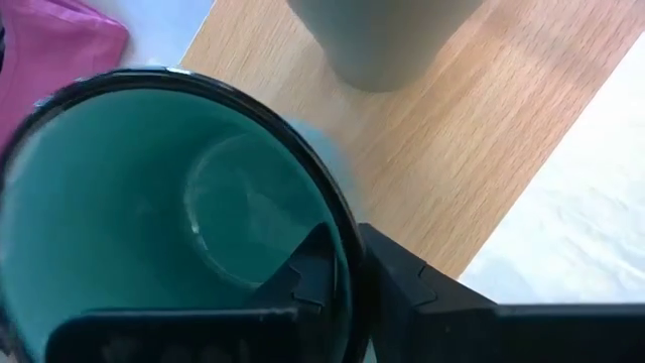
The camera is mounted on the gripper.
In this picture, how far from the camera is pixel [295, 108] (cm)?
Around 18.5 centimetres.
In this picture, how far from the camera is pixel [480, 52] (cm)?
Around 16.8 centimetres.
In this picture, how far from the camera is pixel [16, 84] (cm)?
Around 36.6 centimetres.
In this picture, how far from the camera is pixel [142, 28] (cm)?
Around 35.4 centimetres.
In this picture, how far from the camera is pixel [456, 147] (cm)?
Around 17.1 centimetres.
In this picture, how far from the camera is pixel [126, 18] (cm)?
Around 35.7 centimetres.
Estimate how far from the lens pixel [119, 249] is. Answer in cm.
Around 12.4 centimetres.
